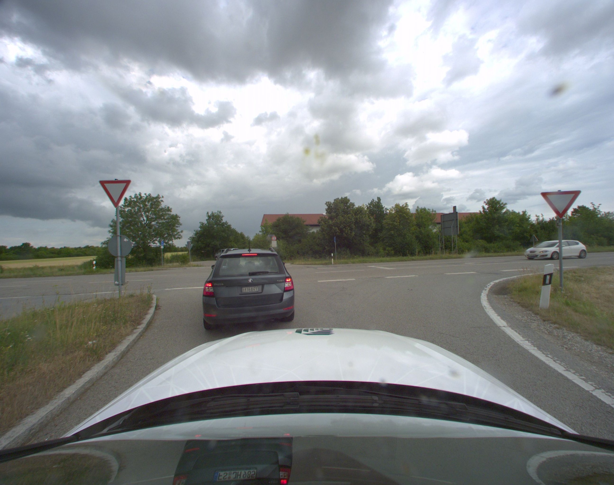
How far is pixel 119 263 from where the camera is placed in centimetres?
2538

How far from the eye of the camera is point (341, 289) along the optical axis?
7.82m

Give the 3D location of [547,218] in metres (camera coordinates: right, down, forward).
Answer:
(37.44, -3.46, 36.41)

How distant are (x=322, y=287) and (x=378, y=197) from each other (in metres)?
34.6

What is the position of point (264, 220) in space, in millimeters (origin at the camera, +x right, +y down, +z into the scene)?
(-10084, -4388, 49597)

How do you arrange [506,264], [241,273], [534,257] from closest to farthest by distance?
[241,273] → [506,264] → [534,257]

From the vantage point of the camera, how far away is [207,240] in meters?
41.7

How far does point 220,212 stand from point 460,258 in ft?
132

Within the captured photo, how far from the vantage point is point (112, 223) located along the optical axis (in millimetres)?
25212

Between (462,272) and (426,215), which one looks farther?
(426,215)

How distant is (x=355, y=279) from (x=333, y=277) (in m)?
1.36

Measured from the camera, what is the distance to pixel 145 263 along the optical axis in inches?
1058

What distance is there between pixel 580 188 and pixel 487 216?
34.5 m

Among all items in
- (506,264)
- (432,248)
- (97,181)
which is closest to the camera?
(97,181)

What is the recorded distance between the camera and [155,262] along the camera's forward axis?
26.3 meters

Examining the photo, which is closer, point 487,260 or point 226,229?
point 487,260

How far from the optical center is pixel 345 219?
28.9m

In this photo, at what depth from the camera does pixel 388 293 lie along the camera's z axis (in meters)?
6.92

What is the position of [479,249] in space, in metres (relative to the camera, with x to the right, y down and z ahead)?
(23.55, 1.12, 32.12)

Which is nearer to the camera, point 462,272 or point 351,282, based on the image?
point 351,282

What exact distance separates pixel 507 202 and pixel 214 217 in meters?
48.4

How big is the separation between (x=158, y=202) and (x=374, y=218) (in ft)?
99.2

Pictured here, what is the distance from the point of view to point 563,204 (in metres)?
6.18
